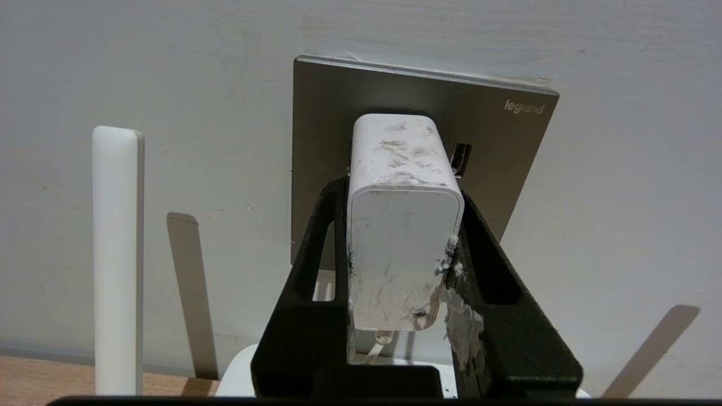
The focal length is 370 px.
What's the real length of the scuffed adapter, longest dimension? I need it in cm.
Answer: About 7.3 centimetres.
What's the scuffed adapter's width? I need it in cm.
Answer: About 3.1 centimetres.
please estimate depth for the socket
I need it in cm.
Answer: About 13.7 centimetres.
